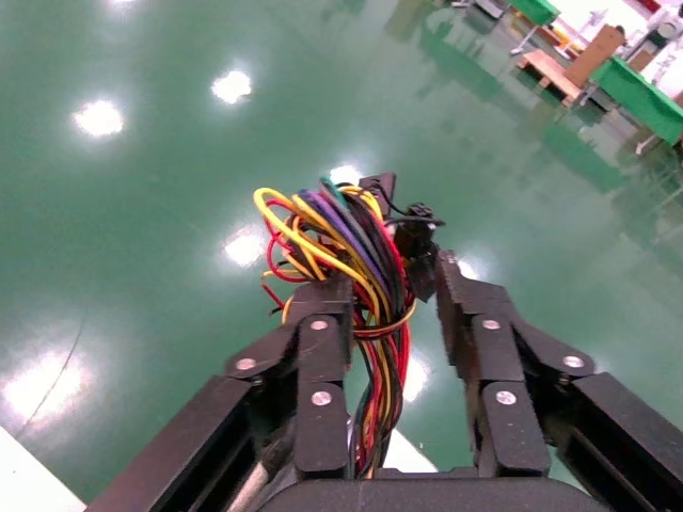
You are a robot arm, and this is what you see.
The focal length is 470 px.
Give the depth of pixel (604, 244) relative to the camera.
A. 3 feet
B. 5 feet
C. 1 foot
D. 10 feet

D.

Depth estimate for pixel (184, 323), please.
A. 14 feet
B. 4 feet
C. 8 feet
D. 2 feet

B.

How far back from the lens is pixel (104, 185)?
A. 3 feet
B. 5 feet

B.

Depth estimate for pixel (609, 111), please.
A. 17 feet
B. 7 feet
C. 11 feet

A.

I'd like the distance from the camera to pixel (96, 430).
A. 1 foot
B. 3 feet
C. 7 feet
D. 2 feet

B.

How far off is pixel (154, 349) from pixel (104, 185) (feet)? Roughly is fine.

2 feet

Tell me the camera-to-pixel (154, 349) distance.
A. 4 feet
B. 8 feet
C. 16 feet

A.

